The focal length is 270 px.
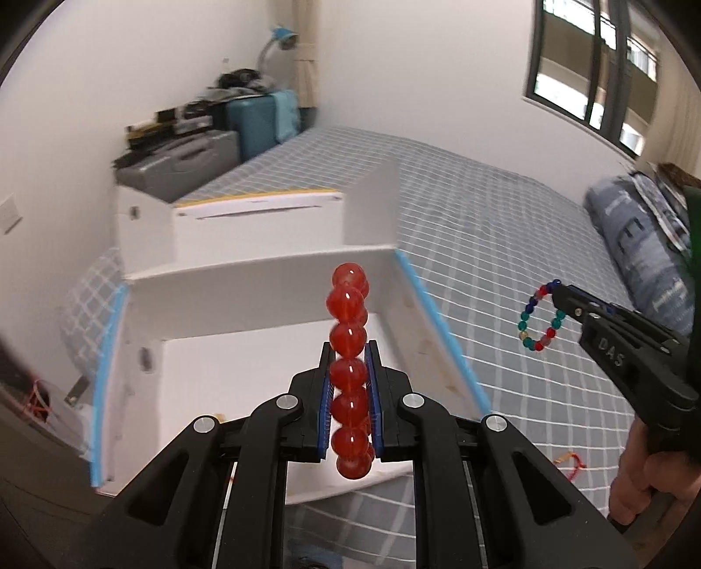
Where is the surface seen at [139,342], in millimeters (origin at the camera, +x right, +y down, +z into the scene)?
(-253, 66, 249)

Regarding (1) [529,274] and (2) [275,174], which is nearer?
(1) [529,274]

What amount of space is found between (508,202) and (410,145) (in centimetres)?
49.7

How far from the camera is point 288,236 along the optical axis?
50.4cm

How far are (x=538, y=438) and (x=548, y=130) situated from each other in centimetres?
123.3

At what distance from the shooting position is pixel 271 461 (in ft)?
0.166

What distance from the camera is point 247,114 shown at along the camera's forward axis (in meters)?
0.827

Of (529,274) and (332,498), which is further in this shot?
(529,274)

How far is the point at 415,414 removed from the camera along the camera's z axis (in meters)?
0.068

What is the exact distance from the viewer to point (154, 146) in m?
0.631

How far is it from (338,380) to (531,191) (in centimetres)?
121.5

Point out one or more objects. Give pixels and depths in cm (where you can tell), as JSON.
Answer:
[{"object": "red cord", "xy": [570, 462]}, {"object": "open white box", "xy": [246, 280], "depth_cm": 29.2}, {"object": "multicoloured bracelet", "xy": [539, 317]}, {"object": "red bead bracelet", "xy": [349, 372]}]

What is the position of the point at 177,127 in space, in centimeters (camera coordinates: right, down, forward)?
(-60.6, -57.0, 68.4)

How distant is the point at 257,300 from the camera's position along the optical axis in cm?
31.8

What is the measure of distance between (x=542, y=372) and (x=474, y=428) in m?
0.401

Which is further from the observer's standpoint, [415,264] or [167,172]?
[167,172]

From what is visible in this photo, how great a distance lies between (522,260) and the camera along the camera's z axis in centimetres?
59.9

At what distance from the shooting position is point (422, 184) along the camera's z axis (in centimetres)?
87.2
